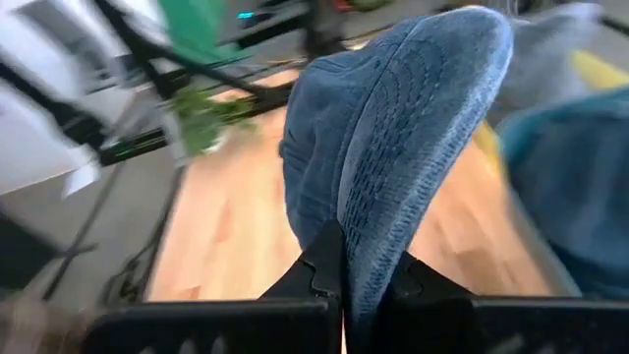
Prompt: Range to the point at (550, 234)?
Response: 29.0 centimetres

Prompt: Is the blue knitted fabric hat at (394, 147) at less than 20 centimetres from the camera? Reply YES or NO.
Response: YES

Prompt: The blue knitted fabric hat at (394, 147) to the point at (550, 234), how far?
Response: 28.6 centimetres

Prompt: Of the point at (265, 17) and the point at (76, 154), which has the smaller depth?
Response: the point at (265, 17)

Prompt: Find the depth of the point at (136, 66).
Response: 65.7 centimetres

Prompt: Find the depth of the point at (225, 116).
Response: 69.4 centimetres

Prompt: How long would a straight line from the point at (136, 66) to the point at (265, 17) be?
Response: 55.4 centimetres

